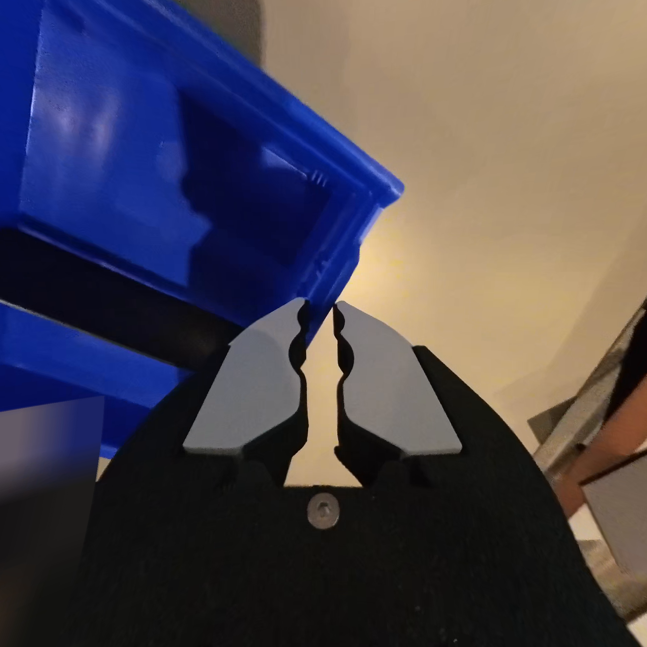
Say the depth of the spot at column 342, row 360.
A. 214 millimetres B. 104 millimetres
B.
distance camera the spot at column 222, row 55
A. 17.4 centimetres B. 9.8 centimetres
B.
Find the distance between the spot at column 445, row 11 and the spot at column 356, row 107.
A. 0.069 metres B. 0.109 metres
A.
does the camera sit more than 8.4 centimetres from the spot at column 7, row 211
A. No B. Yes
B.
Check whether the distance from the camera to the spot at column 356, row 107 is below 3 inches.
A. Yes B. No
B.
